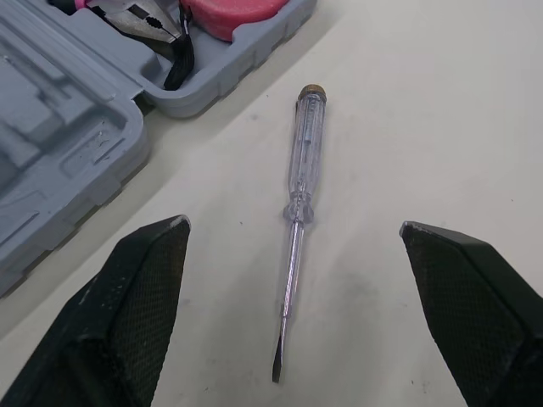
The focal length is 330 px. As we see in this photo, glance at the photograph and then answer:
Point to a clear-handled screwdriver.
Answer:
(302, 161)

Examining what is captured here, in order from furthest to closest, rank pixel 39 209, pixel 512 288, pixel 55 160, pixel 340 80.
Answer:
pixel 340 80 → pixel 55 160 → pixel 39 209 → pixel 512 288

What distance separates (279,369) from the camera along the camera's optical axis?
0.391 feet

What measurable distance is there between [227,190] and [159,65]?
0.070 m

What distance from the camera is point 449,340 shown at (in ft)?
0.250

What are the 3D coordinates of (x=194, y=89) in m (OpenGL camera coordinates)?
(-0.033, 0.050, -0.143)

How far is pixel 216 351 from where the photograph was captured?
0.121 metres

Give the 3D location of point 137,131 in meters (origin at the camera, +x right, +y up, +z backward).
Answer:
(-0.054, 0.030, -0.133)

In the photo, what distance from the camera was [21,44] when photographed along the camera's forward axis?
0.509ft

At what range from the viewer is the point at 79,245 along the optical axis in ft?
0.435

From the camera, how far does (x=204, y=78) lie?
0.145 m

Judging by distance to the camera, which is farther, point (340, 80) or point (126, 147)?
point (340, 80)

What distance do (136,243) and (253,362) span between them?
0.071 meters

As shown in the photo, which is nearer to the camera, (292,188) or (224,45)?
(292,188)

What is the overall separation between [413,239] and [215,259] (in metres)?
0.075

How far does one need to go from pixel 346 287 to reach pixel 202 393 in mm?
65

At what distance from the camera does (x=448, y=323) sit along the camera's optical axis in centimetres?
7.6

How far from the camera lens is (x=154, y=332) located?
2.85 inches
